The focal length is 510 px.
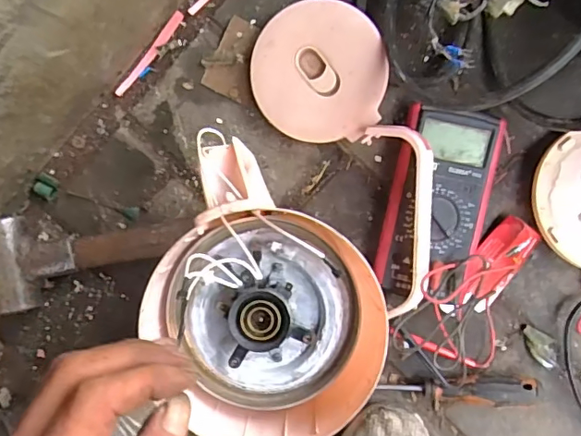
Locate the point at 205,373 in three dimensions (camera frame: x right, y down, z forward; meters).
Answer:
(-0.056, 0.102, 0.336)

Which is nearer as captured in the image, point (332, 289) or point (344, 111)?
point (332, 289)

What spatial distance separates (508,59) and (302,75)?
19.8 centimetres

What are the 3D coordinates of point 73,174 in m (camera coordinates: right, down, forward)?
(-0.217, -0.044, 0.521)

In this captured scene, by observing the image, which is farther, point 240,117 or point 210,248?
point 240,117

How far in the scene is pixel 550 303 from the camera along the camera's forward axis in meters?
0.505

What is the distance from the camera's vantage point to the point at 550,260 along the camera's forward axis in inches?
19.82

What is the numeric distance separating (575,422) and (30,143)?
59.4 centimetres

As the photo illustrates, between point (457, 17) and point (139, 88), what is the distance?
30.8 cm

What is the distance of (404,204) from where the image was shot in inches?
18.77

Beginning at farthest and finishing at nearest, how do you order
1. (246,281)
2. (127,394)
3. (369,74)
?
(369,74) → (246,281) → (127,394)

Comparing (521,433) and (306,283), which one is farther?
(521,433)

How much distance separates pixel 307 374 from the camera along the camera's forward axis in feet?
1.072

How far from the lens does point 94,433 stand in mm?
208

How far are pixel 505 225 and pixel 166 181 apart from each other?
1.110 feet

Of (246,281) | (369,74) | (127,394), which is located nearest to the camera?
(127,394)

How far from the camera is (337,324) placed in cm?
32.4

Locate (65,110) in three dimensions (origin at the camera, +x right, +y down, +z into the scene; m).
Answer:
(-0.205, -0.098, 0.478)

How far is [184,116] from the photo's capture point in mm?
519

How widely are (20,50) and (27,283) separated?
23.0cm

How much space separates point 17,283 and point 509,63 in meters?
0.515

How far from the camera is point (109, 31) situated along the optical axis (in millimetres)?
450

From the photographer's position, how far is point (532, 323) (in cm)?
51.0
